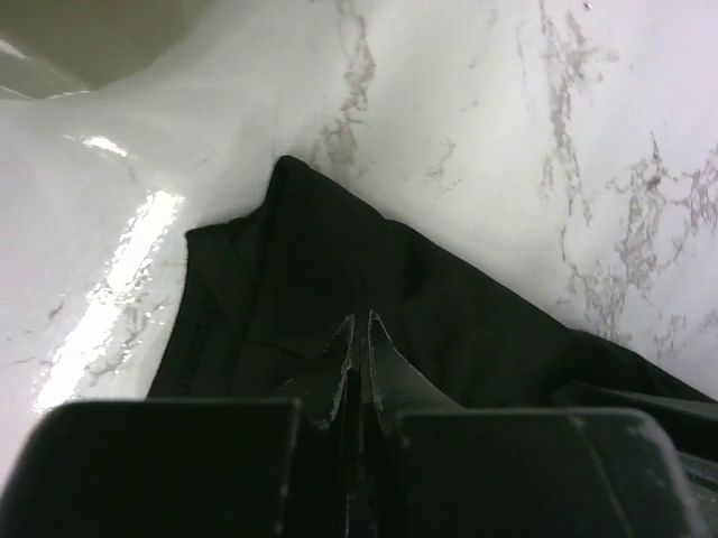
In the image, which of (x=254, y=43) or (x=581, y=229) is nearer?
(x=254, y=43)

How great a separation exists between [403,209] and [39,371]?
0.484 ft

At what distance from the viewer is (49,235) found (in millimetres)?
149

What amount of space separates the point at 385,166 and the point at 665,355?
0.188m

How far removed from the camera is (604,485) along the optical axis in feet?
0.098

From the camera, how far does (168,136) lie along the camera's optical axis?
0.155 metres

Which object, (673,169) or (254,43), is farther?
(673,169)

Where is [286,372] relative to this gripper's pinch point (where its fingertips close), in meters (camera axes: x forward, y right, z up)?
(0.022, -0.029, -0.021)

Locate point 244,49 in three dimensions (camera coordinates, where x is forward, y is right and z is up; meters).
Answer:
(0.157, -0.044, 0.080)

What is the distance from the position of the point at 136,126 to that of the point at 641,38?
222 mm

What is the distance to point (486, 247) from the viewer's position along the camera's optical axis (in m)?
0.196

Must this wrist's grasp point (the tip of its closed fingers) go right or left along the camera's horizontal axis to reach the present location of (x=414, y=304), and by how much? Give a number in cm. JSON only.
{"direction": "right", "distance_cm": 2.2}

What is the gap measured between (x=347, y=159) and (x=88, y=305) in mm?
109

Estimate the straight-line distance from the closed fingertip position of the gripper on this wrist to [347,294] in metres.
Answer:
0.026

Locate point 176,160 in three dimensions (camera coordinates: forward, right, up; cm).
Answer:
(15.6, -6.8, 3.9)

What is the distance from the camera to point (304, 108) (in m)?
0.166

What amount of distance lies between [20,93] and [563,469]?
0.182 m

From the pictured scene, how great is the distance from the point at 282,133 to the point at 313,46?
35 millimetres

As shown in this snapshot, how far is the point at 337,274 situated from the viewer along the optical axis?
0.562ft

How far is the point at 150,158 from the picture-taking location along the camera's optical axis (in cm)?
15.4

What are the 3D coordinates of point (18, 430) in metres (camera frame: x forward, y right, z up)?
(0.155, -0.124, -0.057)

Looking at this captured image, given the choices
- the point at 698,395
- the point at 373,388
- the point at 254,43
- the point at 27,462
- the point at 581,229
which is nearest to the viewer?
the point at 27,462

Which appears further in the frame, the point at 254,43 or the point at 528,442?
the point at 254,43

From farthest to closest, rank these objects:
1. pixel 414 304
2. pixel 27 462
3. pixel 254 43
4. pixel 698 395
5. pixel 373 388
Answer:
pixel 698 395 → pixel 414 304 → pixel 254 43 → pixel 373 388 → pixel 27 462

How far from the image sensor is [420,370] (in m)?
0.192

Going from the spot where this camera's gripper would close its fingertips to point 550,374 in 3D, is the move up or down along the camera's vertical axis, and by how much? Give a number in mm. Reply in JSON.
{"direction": "down", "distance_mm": 32}

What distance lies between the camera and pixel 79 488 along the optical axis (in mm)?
30
